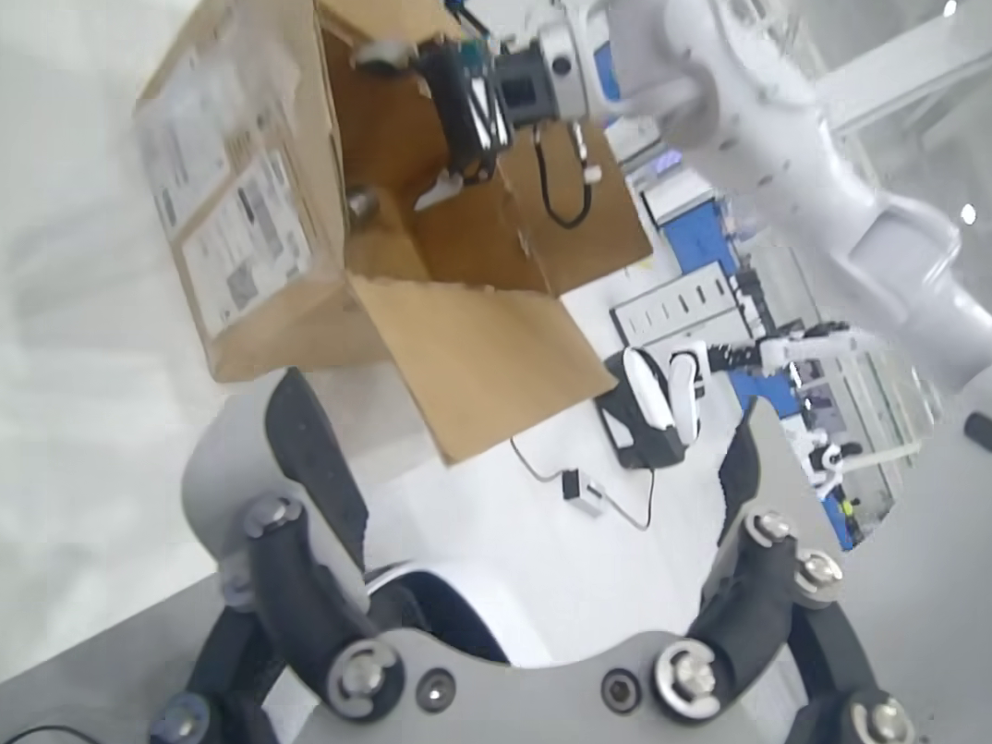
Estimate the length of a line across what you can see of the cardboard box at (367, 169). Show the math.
Real size ≈ 46.0 cm
Endpoints: (143, 91), (633, 262)
Size in pixels = sqrt((633 - 143)^2 + (262 - 91)^2) = 519 px
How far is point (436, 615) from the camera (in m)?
0.813
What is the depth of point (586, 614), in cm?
176.1
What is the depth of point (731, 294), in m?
3.053
